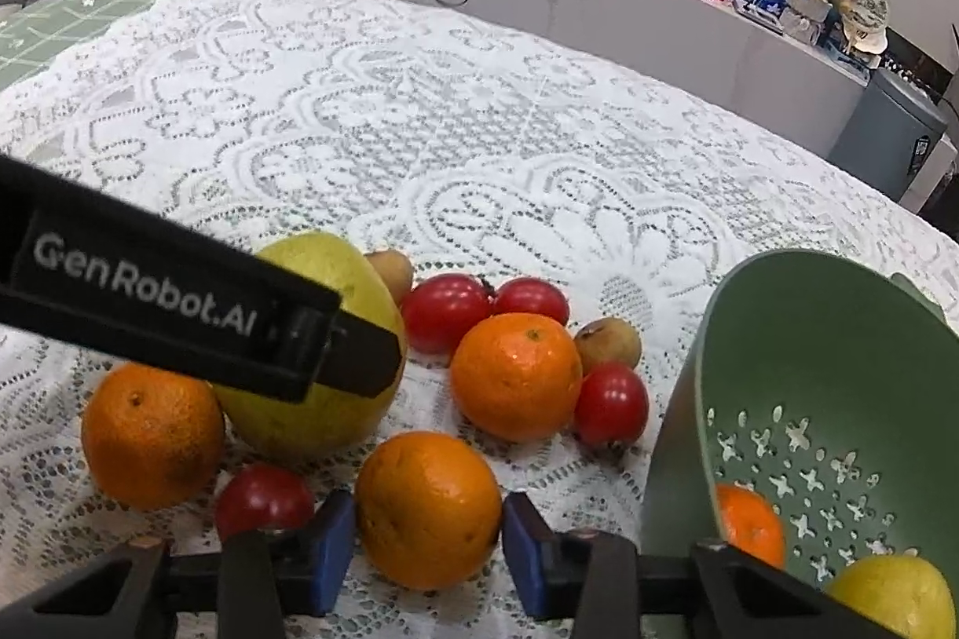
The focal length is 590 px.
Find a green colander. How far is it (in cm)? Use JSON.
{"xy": [829, 395], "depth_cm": 21.9}
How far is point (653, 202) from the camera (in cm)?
32.4
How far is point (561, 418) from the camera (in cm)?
19.6
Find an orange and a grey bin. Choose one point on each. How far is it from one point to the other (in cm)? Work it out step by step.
Orange: pixel (428, 494), depth ≈ 14.4 cm
Grey bin: pixel (894, 125), depth ≈ 104.5 cm
Difference in the image plane ≈ 134.0 cm
Depth difference = 104.5 - 14.4 = 90.1 cm
Straight-line distance = √(difference in the image plane² + depth difference²) = √(134.0² + 90.1²) = 161.5 cm
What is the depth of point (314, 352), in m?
0.088
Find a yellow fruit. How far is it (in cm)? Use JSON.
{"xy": [331, 420], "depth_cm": 16.1}
